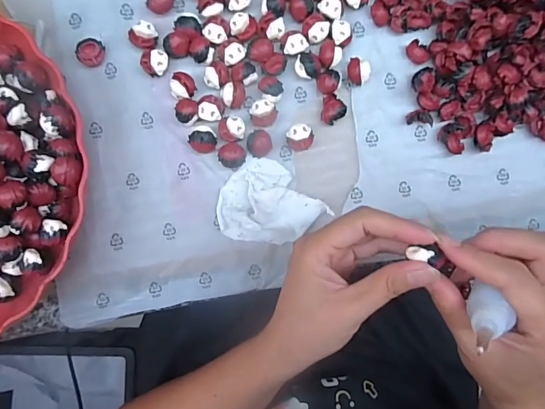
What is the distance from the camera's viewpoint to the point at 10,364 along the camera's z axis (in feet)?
2.79

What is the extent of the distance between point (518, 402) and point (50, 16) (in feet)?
1.36

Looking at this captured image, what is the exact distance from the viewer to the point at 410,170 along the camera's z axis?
314 millimetres

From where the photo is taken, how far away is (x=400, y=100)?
31.5cm

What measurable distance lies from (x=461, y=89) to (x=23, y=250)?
33.6cm

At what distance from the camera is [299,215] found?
0.30m

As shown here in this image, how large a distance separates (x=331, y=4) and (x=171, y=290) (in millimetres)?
246

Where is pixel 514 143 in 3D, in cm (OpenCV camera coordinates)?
(19.0, -4.7, 31.7)

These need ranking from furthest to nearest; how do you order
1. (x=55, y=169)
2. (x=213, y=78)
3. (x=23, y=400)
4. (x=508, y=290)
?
(x=23, y=400), (x=213, y=78), (x=55, y=169), (x=508, y=290)

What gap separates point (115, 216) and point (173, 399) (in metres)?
0.14

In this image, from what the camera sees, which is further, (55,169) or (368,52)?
(368,52)

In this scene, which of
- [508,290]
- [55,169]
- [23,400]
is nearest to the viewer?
[508,290]

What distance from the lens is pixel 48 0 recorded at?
305mm

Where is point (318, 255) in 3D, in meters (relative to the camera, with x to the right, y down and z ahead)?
(0.026, 0.029, 0.228)

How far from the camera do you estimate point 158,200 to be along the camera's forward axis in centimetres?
30.3

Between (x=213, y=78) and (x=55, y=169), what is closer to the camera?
(x=55, y=169)

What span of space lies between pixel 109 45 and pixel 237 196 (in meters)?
0.15

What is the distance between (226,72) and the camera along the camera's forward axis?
297 millimetres

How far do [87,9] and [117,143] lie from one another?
4.13 inches

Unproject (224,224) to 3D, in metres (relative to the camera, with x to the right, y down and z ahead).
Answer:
(-0.036, 0.015, 0.300)

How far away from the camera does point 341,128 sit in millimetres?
314

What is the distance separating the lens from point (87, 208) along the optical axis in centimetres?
30.0
